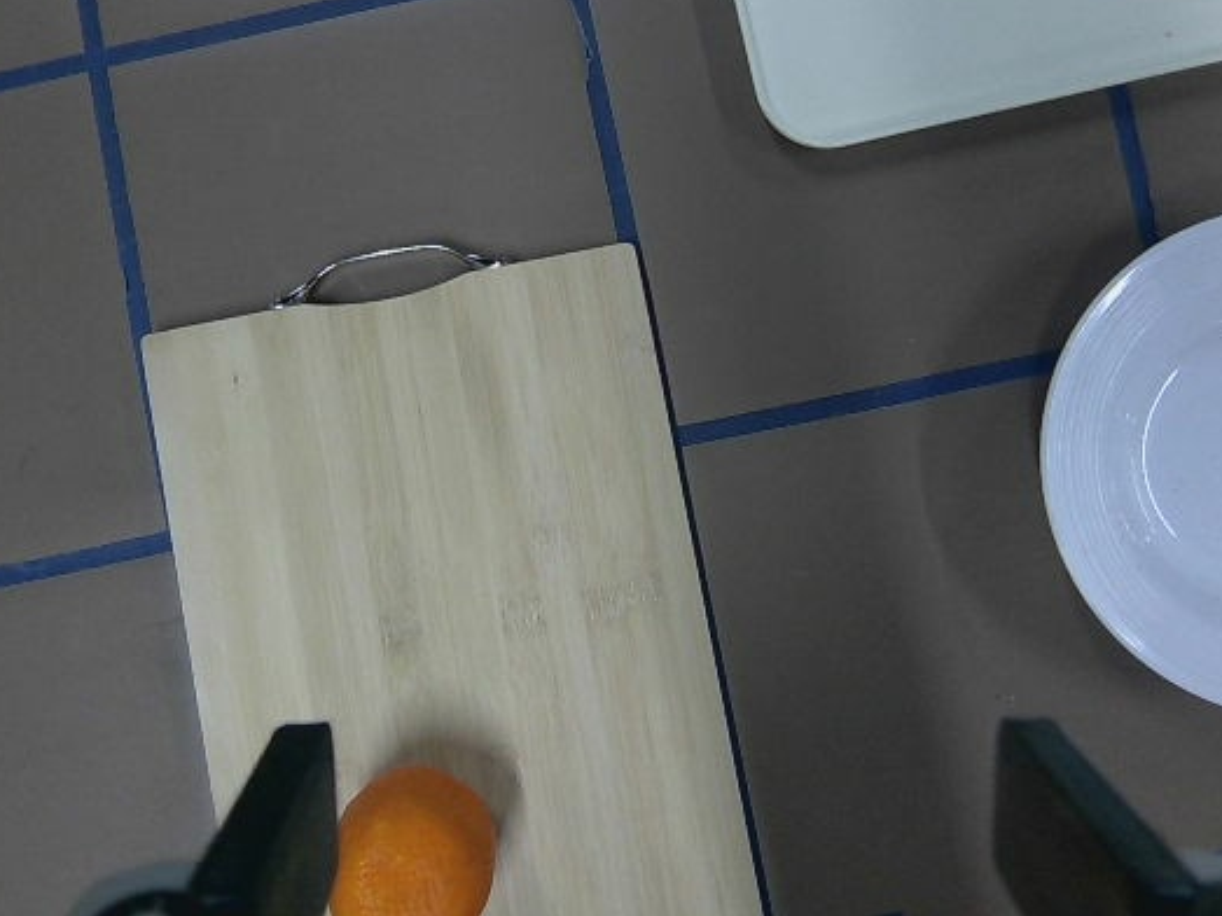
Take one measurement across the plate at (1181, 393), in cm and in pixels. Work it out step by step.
Real size ≈ 19.5 cm
Opposite edges: (1177, 234), (1177, 683)
Size in pixels = 683 − 234 = 449 px
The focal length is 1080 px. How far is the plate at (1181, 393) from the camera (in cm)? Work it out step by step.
Depth = focal length × real size ÷ size in pixels = 1080 × 19.5 ÷ 449 = 46.9 cm
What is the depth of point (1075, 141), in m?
0.512
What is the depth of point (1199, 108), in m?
0.511
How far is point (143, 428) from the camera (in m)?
0.525
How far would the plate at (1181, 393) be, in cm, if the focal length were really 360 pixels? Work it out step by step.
Depth = focal length × real size ÷ size in pixels = 360 × 19.5 ÷ 449 = 15.6 cm
